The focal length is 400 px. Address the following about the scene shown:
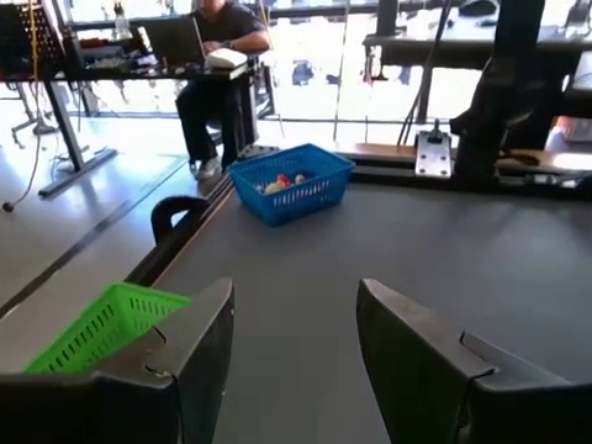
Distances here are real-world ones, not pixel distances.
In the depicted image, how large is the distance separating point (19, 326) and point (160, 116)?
8.290 feet

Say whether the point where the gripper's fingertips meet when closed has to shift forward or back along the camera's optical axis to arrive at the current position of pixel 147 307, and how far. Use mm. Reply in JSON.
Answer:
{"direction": "forward", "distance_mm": 249}

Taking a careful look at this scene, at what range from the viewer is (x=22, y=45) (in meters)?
2.02

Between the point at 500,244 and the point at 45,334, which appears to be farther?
the point at 45,334

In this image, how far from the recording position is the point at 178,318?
76 mm

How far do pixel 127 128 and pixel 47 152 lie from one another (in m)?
0.73

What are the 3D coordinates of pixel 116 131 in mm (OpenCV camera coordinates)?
(-1678, -846, 3601)

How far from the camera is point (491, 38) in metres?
0.89

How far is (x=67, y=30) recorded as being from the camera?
2041 millimetres

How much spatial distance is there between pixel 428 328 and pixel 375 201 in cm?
52.7

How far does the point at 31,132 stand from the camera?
3666 millimetres

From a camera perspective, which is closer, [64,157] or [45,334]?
[45,334]

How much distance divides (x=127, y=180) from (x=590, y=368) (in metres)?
2.83

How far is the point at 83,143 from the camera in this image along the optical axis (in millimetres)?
3388

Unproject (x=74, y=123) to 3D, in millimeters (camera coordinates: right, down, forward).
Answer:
(-2201, -975, 3789)

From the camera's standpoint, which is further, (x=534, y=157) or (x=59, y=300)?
(x=59, y=300)

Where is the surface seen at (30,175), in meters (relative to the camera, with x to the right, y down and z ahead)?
(-2.042, -0.356, 2.892)

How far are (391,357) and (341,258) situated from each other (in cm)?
39.9

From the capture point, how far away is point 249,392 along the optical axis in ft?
1.08

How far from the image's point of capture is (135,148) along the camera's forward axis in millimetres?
3257

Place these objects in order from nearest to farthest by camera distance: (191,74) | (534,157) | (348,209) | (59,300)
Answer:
(348,209), (534,157), (59,300), (191,74)

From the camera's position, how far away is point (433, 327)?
7.8 centimetres

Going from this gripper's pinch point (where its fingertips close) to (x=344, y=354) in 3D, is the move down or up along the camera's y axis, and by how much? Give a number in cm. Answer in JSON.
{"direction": "down", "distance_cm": 9.9}

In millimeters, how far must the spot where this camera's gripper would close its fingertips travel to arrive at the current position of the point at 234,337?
292

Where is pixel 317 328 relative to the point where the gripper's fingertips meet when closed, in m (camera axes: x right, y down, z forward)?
(0.019, 0.083, 0.279)

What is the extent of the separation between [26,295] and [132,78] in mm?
1178

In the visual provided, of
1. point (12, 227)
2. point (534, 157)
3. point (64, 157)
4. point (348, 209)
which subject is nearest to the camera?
point (348, 209)
